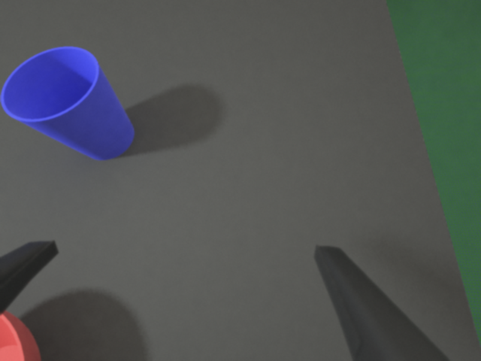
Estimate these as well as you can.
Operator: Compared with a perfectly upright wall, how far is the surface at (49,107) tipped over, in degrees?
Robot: 7 degrees
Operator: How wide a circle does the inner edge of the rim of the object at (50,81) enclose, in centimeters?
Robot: 6 cm
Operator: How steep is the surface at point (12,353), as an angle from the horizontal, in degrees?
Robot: 0 degrees
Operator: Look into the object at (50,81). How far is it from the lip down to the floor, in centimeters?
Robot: 7 cm
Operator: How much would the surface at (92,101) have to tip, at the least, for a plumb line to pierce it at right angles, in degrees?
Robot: 84 degrees
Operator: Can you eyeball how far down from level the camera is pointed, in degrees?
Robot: 67 degrees
